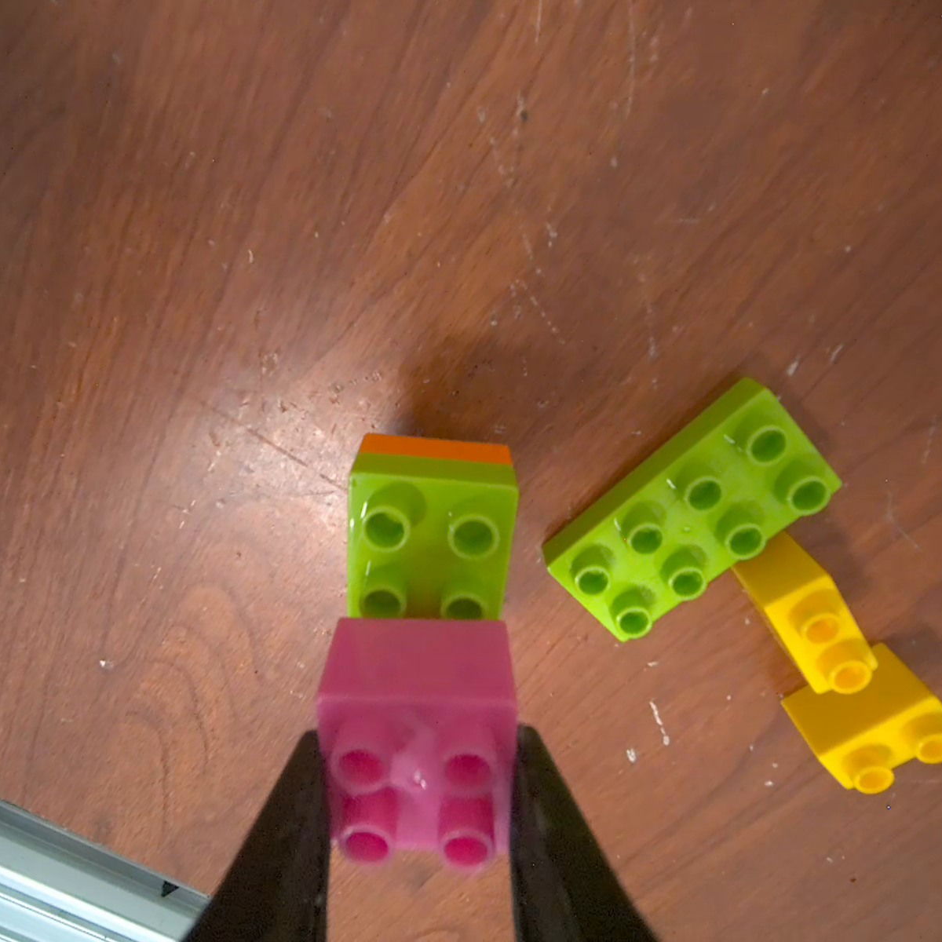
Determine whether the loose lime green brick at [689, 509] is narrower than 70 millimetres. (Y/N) Y
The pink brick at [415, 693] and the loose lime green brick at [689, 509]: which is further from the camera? the loose lime green brick
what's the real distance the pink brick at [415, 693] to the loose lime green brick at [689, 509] 8 centimetres
